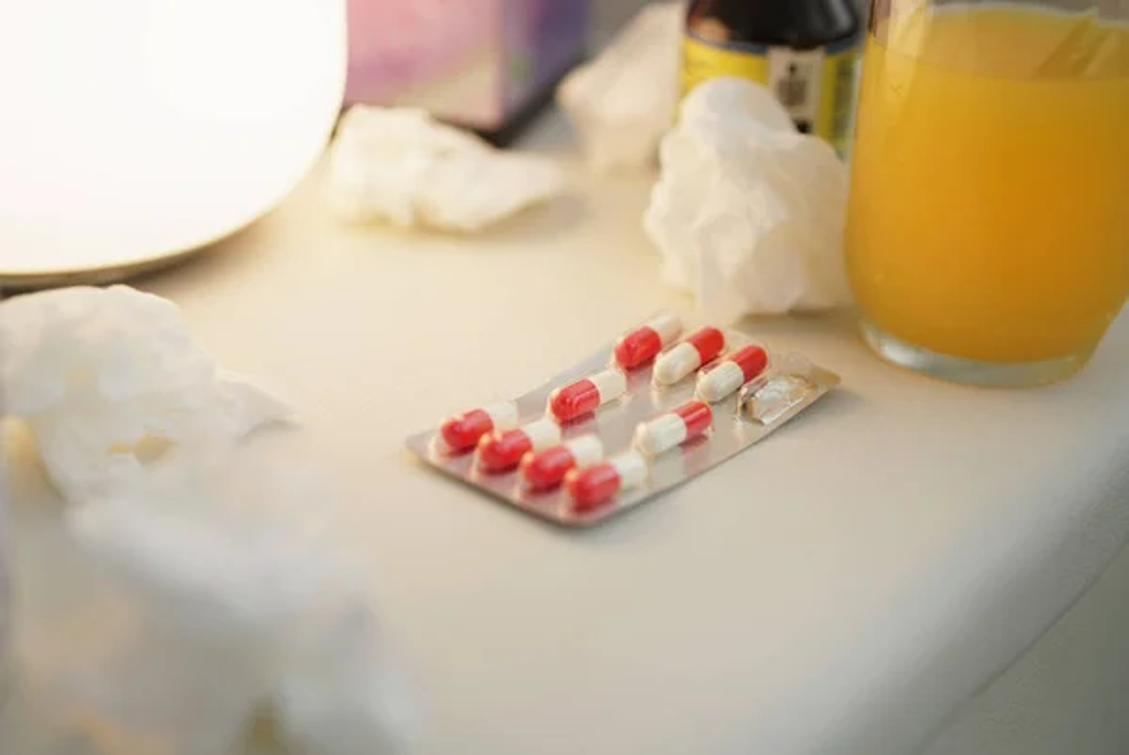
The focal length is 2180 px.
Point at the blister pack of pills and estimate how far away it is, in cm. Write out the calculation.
Location: (625, 422)
Edge pixels: (441, 471), (832, 373)
Span in pixels = sqrt((832 - 441)**2 + (471 - 373)**2) = 403 px
Actual span ~ 8.8 cm
Distance = focal length * actual span / span in pixels = 2180 * 8.8 / 403 = 47.6 cm
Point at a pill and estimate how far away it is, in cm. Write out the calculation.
Location: (559, 462)
Edge pixels: (524, 477), (603, 443)
Span in pixels = sqrt((603 - 524)**2 + (477 - 443)**2) = 86 px
Actual span ~ 1.8 cm
Distance = focal length * actual span / span in pixels = 2180 * 1.8 / 86 = 45.6 cm
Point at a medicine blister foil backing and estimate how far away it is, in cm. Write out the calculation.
Location: (625, 418)
Edge pixels: (433, 467), (836, 385)
Span in pixels = sqrt((836 - 433)**2 + (467 - 385)**2) = 411 px
Actual span ~ 9.0 cm
Distance = focal length * actual span / span in pixels = 2180 * 9.0 / 411 = 47.7 cm
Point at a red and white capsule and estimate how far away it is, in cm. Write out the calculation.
Location: (516, 445)
Edge pixels: (478, 460), (559, 428)
Span in pixels = sqrt((559 - 478)**2 + (460 - 428)**2) = 87 px
Actual span ~ 1.8 cm
Distance = focal length * actual span / span in pixels = 2180 * 1.8 / 87 = 45.1 cm
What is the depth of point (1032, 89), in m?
0.466
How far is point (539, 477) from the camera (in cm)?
45.0
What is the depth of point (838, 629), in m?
0.417
